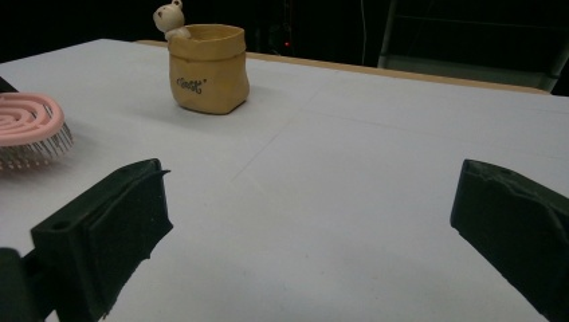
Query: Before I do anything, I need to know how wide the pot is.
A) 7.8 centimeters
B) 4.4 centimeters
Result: A)
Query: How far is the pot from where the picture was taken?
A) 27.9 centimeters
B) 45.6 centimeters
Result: A)
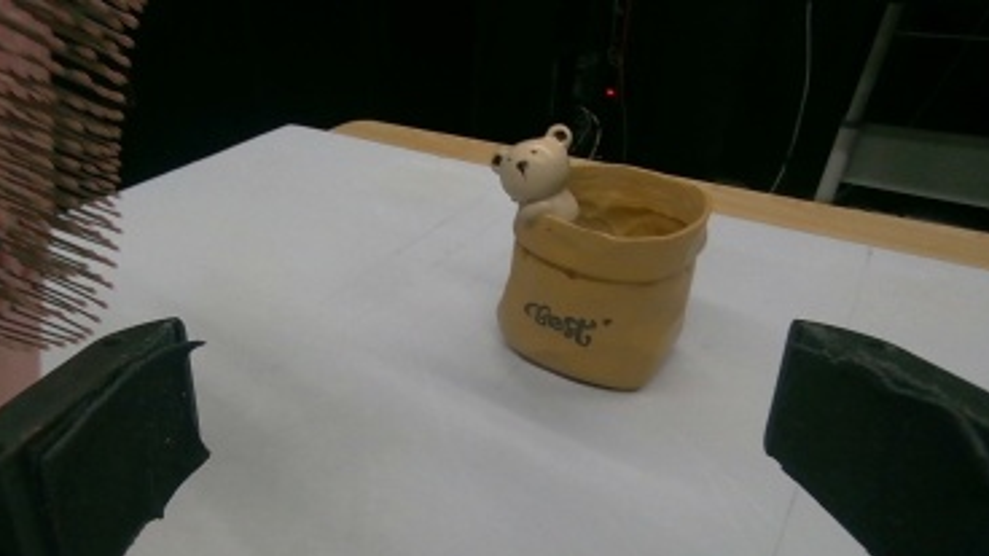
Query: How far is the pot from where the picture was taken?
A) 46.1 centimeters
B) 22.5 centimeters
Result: B)
